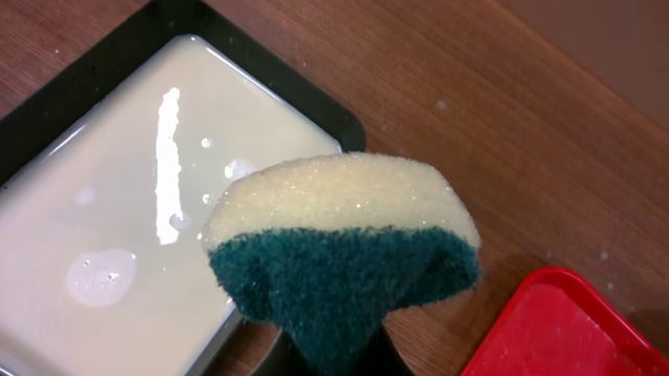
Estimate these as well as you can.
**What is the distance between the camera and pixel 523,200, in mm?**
314

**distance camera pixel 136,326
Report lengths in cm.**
22.0

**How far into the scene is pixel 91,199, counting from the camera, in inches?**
9.2

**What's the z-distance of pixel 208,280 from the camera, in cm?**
23.6

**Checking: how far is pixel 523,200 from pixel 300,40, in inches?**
9.9

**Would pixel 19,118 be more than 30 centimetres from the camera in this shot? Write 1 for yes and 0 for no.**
0

